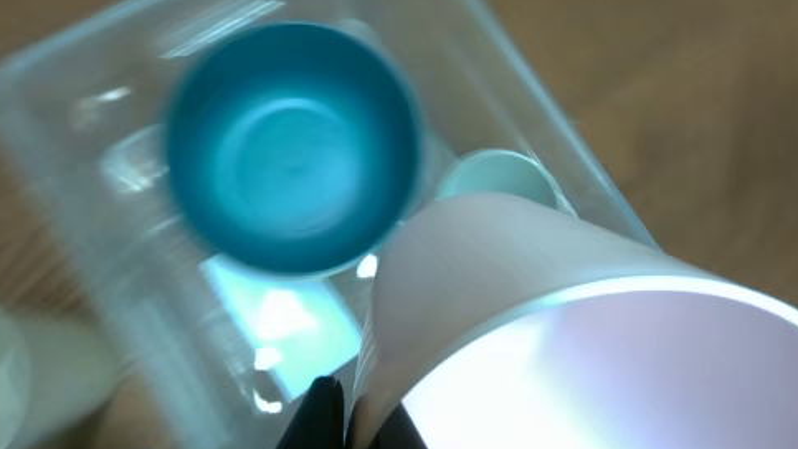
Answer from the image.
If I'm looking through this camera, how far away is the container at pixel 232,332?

Looks like 40.3 centimeters.

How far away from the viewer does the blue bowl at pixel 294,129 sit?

Roughly 40.5 centimeters.

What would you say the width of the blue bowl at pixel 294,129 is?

It's about 16.4 centimeters across.

